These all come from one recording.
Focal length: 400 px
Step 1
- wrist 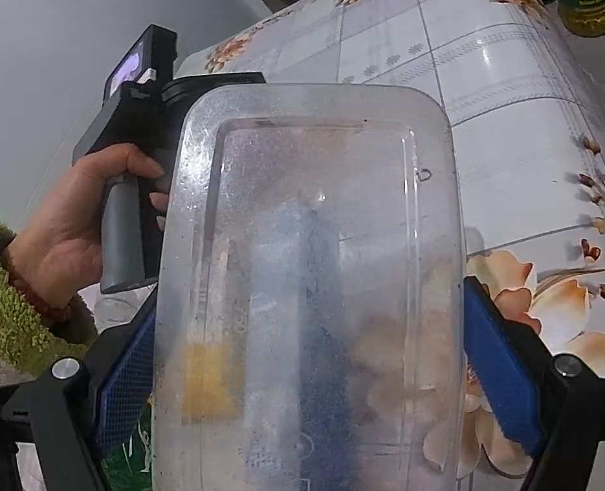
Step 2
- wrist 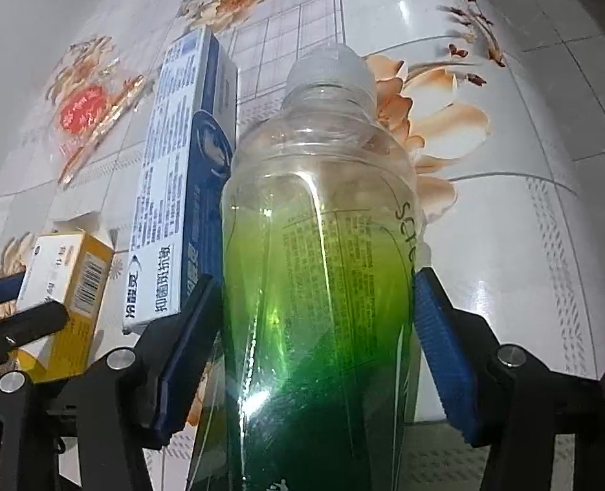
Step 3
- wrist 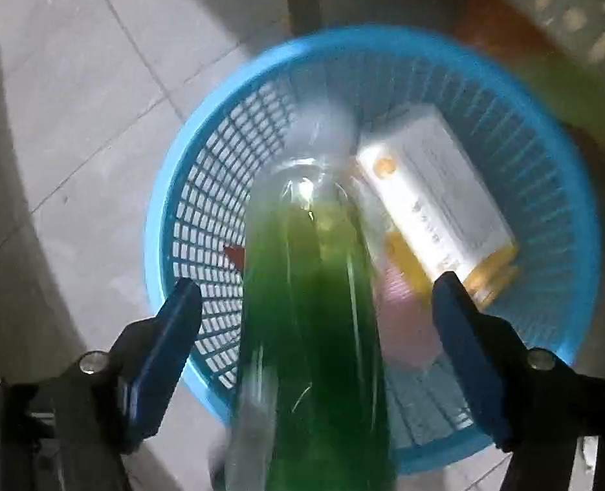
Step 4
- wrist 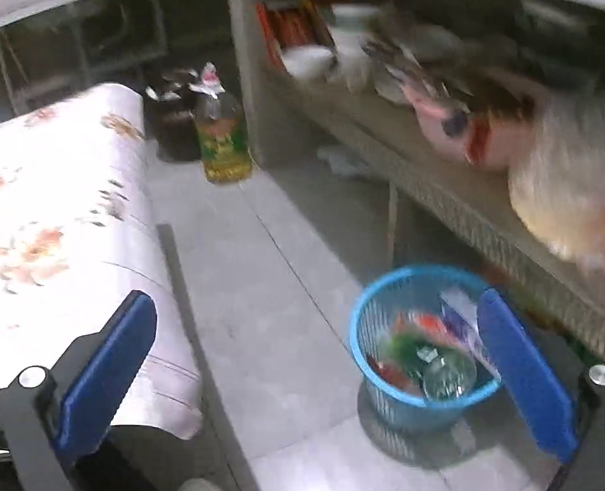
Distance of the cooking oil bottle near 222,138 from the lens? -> 1178 millimetres
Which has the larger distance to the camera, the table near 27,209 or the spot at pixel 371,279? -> The spot at pixel 371,279
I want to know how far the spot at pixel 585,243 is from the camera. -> 377 millimetres
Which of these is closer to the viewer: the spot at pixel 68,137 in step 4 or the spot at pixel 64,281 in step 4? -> The spot at pixel 64,281 in step 4
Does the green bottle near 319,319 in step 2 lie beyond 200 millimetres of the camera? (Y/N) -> N
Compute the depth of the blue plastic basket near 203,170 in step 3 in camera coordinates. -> 230 millimetres
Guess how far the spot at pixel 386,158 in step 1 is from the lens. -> 105 millimetres
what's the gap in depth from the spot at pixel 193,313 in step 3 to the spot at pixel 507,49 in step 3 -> 169 millimetres
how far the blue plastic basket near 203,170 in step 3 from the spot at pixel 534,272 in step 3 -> 218 millimetres
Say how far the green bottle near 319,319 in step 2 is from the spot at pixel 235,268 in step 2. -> 29 millimetres
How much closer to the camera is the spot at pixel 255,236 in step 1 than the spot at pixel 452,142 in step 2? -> 63 millimetres
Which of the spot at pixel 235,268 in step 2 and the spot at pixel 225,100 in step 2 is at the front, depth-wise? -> The spot at pixel 235,268 in step 2
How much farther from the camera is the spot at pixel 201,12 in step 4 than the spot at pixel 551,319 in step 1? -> 1221 millimetres
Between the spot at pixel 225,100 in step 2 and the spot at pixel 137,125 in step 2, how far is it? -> 117 millimetres
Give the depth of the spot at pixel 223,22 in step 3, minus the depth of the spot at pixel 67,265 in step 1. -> 278 millimetres
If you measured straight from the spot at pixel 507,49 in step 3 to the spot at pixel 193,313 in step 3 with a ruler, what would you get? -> 326 millimetres
